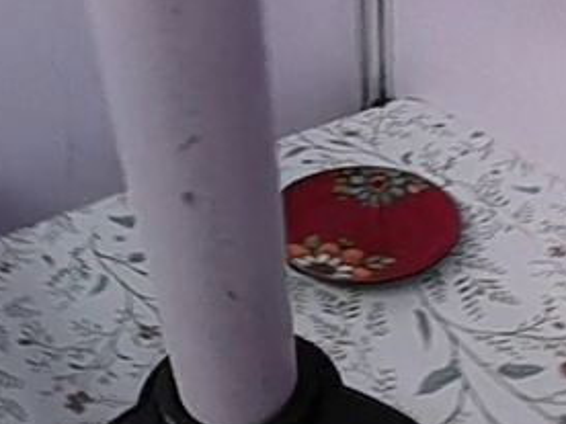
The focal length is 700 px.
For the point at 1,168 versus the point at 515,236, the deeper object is the point at 1,168.
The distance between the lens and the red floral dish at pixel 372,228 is 22 inches.
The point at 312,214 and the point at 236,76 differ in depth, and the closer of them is the point at 236,76.
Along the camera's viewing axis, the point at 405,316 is 19 inches out.
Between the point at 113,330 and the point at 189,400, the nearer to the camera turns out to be the point at 189,400.
